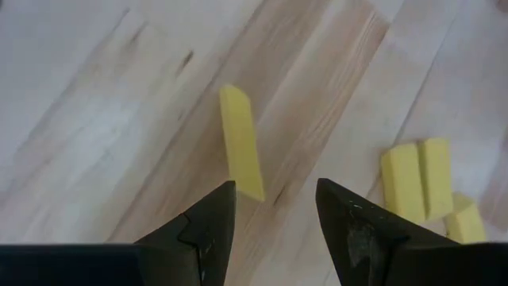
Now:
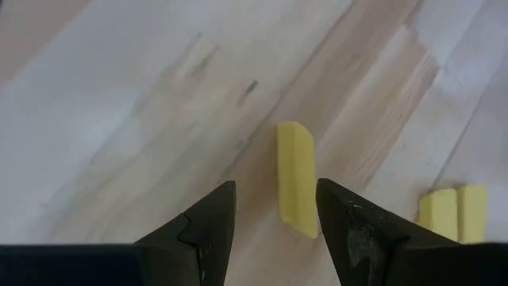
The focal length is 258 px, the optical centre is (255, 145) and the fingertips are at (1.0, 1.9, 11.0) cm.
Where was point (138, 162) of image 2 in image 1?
[76, 142]
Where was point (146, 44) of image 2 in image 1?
[73, 25]
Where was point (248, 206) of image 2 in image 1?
[197, 174]
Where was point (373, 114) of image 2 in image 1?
[322, 76]
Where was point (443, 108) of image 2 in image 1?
[397, 65]
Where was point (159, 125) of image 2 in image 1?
[94, 103]
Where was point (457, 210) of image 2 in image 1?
[419, 164]
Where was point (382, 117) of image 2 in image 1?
[332, 78]
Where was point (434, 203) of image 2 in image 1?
[394, 158]
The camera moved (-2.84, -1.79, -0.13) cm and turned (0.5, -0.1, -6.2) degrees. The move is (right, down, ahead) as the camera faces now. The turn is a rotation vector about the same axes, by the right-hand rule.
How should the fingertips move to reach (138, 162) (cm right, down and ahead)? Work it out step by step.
Match in image 1: (76, 142)
Lens distortion: small
Corrected for the turn = (76, 142) rotated by (-0.5, 0.1, 6.2) degrees = (78, 125)
Disparity in x = 78 − 138 = -60 px
Pixels from centre = 78 − 255 = -177 px
Depth = (focal length × move right − pixels from centre × move ahead) ÷ disparity = (258 × (-2.84) − (-177) × (-0.13)) ÷ (-60) = (-732.72 − 23.01) ÷ (-60) = -755.73 ÷ (-60) = 12.6 cm
Right of the camera = (x − centre x) × depth ÷ focal length = (138 − 255) × 12.6 ÷ 258 = -5.7 cm
Down from the camera = (y − centre y) × depth ÷ focal length = (162 − 145) × 12.6 ÷ 258 = 0.8 cm
From the fingertips = (right, down, depth) − fingertips = (-5.7, 0.8, 12.6) − (1.0, 1.9, 11.0) = (-6.7, -1.1, 1.6) cm
Would the fingertips close on that exact spot? no
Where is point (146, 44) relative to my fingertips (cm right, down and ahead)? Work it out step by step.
Match in image 1: (73, 25)
Lens distortion: small
Corrected for the turn = (73, 25) rotated by (-0.5, 0.1, 6.2) degrees = (88, 9)
Disparity in x = 88 − 146 = -58 px
Pixels from centre = 88 − 255 = -167 px
Depth = (focal length × move right − pixels from centre × move ahead) ÷ disparity = (258 × (-2.84) − (-167) × (-0.13)) ÷ (-58) = (-732.72 − 21.71) ÷ (-58) = -754.43 ÷ (-58) = 13.0 cm
Right of the camera ≈ -5.6 cm
Down from the camera ≈ -5.2 cm
From the fingertips = (right, down, depth) − fingertips = (-5.6, -5.2, 13.0) − (1.0, 1.9, 11.0) = (-6.6, -7.1, 2.0) cm
Would the fingertips close on that exact spot? no
